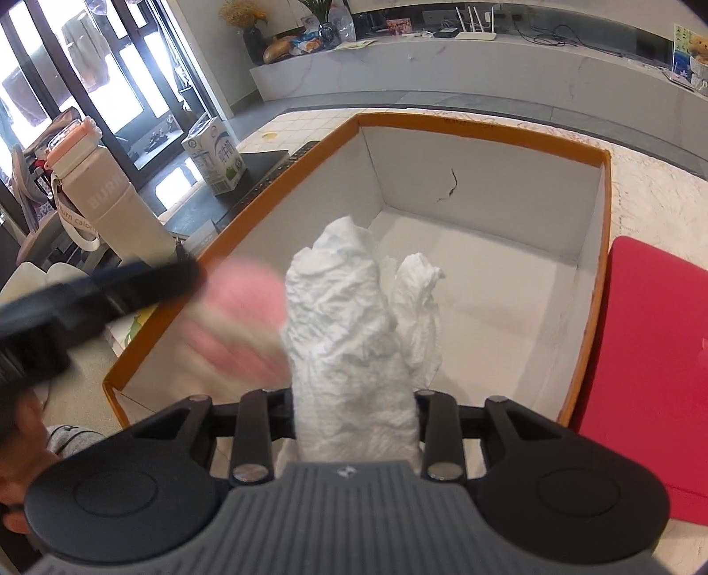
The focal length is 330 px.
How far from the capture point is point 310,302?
0.103 m

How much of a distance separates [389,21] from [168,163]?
1.840 metres

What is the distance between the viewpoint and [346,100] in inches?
65.52

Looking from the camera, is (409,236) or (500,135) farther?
(409,236)

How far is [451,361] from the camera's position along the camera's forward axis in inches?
8.91

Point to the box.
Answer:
(593, 248)

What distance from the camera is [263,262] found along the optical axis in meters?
0.227

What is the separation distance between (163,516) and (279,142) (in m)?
0.590

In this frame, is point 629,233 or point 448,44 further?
point 448,44

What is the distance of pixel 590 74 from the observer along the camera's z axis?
875mm

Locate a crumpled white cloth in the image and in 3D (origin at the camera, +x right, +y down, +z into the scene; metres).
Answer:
(350,327), at (0.000, 0.009, 0.097)

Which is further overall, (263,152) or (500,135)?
(263,152)

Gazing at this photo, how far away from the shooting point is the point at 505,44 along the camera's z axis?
1013mm

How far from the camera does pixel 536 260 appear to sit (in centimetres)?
24.8

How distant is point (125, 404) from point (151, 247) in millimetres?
285

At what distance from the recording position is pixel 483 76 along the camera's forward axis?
47.94 inches

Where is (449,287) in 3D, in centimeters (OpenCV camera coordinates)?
(8.0, -0.8, 26.1)

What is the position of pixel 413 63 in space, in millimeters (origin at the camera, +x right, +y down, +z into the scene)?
(318, -1186, 1358)

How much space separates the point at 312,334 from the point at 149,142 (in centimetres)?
343.9

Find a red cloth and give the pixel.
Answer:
[651, 354]
